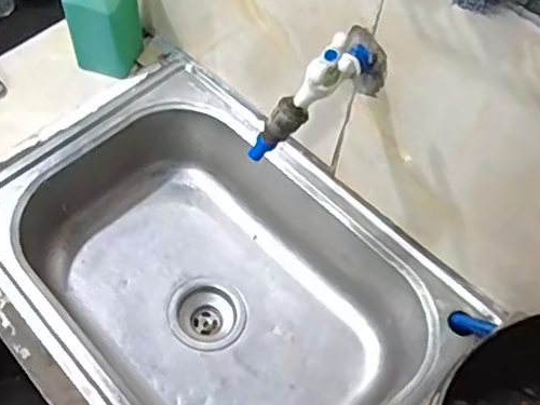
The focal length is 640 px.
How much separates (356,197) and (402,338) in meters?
0.19

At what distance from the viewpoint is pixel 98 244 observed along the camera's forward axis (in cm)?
97.1

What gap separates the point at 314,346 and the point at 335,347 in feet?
0.09

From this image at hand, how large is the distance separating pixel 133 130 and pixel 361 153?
13.49 inches

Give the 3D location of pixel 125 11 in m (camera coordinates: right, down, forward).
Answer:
(-0.213, -0.283, 0.919)

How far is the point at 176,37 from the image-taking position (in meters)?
1.00

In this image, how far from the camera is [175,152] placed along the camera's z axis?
1.01m

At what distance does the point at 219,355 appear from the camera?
0.91m

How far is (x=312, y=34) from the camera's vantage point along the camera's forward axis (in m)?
0.74

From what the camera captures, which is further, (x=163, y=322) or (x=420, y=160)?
(x=163, y=322)

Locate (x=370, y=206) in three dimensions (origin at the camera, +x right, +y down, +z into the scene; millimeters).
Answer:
(127, 6, 868)

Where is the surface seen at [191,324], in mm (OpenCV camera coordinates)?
(-120, 184, 957)

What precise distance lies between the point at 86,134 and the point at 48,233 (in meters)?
0.16

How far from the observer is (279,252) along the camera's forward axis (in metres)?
1.00

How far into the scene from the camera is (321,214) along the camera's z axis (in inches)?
37.67

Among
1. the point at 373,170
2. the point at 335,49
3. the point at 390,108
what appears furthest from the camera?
the point at 373,170

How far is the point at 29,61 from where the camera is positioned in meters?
0.99

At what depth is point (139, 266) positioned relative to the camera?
0.97 metres

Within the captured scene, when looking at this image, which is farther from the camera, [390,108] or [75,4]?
[75,4]

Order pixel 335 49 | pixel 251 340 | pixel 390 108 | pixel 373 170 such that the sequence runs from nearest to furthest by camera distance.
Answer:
1. pixel 335 49
2. pixel 390 108
3. pixel 373 170
4. pixel 251 340

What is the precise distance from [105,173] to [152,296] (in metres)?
0.20

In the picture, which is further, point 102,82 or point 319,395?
point 102,82

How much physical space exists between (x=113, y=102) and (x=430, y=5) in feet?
1.66
